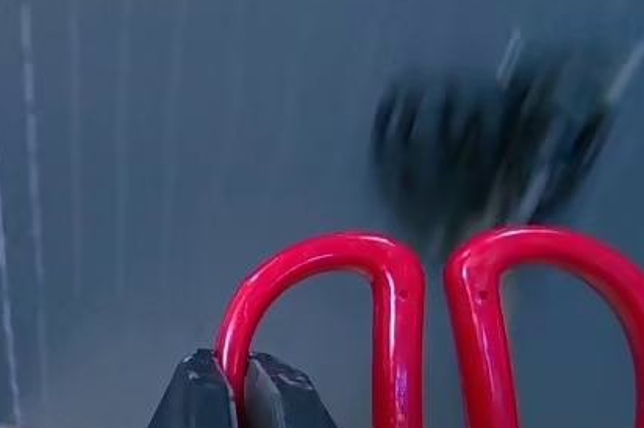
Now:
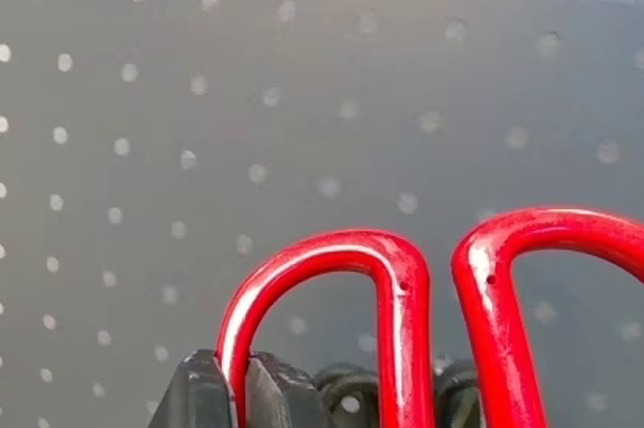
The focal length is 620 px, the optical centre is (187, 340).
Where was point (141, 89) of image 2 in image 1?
out of view
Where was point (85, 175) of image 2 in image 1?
out of view
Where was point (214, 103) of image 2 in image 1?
out of view
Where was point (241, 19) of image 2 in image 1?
out of view
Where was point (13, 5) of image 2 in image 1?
out of view
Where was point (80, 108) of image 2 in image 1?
out of view
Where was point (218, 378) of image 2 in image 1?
on the gripper
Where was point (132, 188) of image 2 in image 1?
out of view
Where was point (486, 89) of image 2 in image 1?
out of view
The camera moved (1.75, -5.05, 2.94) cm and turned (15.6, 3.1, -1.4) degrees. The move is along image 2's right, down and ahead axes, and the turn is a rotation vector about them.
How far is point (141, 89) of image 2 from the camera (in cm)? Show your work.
Match in image 1: out of view, so can't triangulate
Estimated depth ~ 20.0 cm
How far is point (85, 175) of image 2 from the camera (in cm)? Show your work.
Match in image 1: out of view, so can't triangulate
Estimated depth ~ 21.8 cm
